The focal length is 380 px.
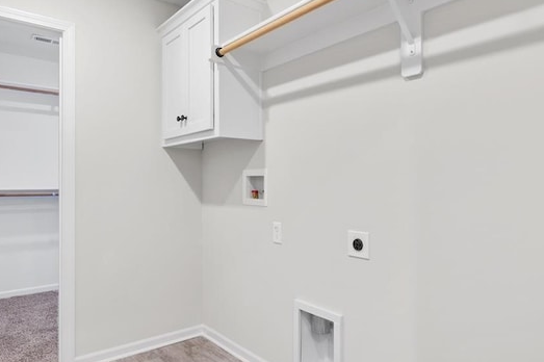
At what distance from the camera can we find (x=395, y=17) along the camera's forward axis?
4.96 feet

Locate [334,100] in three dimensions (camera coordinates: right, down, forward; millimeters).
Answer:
(309, -397, 1899)

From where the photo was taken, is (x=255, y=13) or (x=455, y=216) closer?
(x=455, y=216)

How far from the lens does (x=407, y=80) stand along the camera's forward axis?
5.21 ft

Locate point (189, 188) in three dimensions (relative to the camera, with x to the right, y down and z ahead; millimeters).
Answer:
(-616, 61, 2904)

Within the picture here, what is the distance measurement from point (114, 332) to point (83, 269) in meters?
0.48

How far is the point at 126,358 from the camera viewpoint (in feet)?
8.41

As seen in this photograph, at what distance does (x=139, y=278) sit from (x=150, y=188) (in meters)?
0.63

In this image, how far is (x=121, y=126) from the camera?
104 inches

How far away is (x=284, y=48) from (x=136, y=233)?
62.4 inches

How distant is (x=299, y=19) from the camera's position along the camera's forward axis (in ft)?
5.77

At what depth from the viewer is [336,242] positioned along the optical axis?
1.88 metres

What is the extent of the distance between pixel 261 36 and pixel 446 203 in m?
1.17

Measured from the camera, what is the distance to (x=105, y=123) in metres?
2.57

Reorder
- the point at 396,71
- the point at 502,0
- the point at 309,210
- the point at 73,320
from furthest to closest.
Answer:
the point at 73,320
the point at 309,210
the point at 396,71
the point at 502,0

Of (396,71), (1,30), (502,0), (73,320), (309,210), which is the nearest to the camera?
(502,0)

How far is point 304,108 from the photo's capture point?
2.06m

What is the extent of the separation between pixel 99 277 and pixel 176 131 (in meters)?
1.08

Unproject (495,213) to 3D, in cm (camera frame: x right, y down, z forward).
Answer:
(78, 11, 131)

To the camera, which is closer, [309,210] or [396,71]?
[396,71]

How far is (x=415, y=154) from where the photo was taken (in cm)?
155

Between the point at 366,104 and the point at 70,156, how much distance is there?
1824 mm
